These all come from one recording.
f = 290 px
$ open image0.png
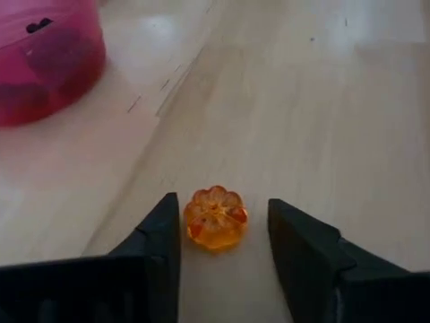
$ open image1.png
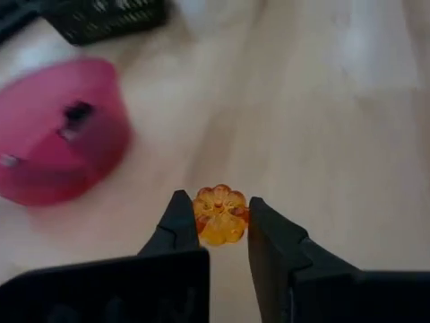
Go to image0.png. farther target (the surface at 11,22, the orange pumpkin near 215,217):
The surface at 11,22.
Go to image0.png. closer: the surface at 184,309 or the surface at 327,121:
The surface at 184,309.
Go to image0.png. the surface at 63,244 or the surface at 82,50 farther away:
The surface at 82,50.
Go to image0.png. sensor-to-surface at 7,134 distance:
16.5cm.
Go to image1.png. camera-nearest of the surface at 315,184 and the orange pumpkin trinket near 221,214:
The orange pumpkin trinket near 221,214.
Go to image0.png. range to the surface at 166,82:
18.1cm.
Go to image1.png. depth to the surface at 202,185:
17.5cm.
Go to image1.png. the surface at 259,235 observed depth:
8.2cm.
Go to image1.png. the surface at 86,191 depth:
19.3cm.
